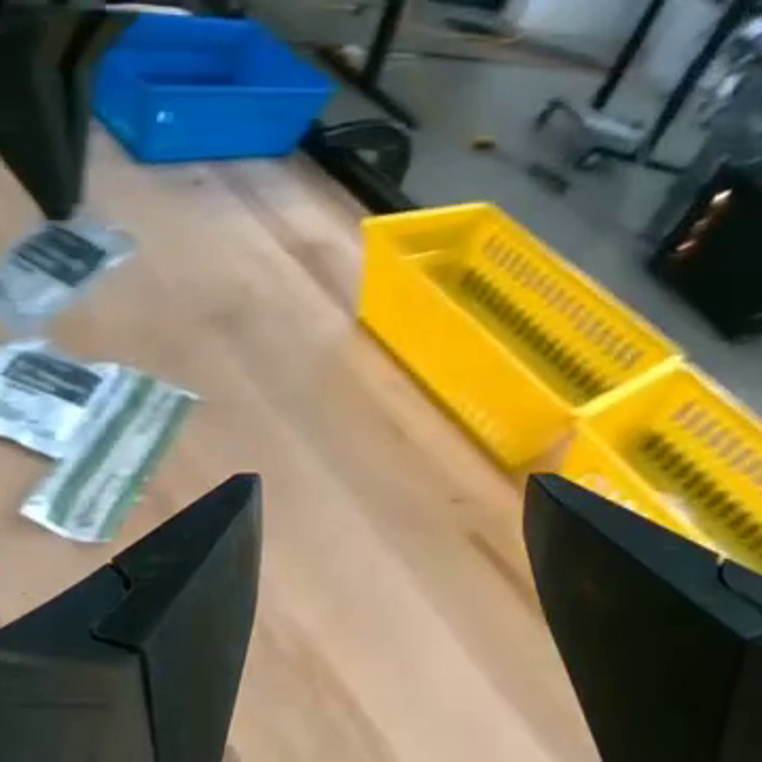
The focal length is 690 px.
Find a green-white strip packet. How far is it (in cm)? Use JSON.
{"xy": [83, 496], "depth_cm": 25.6}
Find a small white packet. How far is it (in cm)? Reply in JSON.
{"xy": [51, 265], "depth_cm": 24.7}
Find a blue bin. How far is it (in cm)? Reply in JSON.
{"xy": [210, 94], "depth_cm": 43.1}
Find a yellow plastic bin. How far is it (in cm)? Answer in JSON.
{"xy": [506, 360], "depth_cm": 31.1}
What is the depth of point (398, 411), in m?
0.349
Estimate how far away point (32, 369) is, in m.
0.292
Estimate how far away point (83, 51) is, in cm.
24.3
